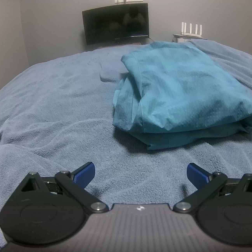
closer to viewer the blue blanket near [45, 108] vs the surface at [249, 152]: surface at [249, 152]
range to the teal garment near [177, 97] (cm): 25.8
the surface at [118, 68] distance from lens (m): 0.516
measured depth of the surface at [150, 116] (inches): 9.0
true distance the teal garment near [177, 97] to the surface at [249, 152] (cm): 18.3
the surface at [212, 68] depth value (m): 0.304
